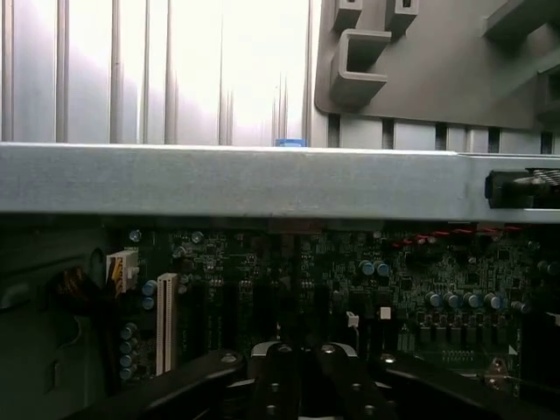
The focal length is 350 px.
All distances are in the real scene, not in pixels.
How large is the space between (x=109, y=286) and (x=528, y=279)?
0.27 meters

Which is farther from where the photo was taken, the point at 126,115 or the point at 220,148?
the point at 126,115

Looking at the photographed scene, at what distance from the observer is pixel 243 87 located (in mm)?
248

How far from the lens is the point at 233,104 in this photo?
0.814 feet

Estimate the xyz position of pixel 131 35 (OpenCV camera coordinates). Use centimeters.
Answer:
(-10.6, -12.9, 24.5)

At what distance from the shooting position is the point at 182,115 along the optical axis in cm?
24.7

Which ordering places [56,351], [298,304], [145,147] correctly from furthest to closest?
[298,304], [56,351], [145,147]

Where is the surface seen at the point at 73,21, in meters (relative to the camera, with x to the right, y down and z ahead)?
(-0.147, -0.138, 0.244)

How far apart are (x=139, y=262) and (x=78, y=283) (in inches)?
2.53

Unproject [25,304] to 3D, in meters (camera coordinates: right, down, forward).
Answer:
(-0.115, 0.041, 0.155)

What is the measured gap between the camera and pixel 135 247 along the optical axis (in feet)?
0.76

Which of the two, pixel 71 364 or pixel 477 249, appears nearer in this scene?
pixel 71 364

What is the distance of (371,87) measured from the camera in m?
0.22

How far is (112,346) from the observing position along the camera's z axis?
0.726 ft

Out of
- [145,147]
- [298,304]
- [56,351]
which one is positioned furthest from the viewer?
[298,304]

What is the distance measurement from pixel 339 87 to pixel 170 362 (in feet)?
0.69

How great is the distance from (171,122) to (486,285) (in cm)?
24.8

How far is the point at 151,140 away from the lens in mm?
247

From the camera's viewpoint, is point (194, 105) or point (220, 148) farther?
point (194, 105)

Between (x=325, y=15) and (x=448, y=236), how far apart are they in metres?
0.18

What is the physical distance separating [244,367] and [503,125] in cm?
25.5

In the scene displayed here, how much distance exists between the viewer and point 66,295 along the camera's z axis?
0.17m

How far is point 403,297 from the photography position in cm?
23.3
